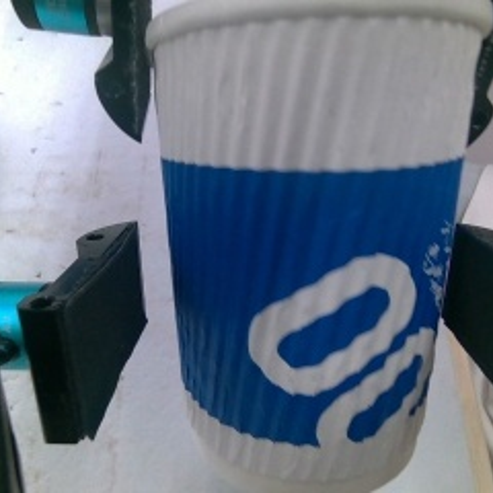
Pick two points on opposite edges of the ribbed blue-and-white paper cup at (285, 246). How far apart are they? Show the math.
Real span ≈ 4.5 cm
Edge pixels: (171, 246), (450, 246)
Span in pixels = 450 − 171 = 279 px
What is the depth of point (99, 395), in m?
0.079
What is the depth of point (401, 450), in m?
0.079
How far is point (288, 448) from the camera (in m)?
0.073
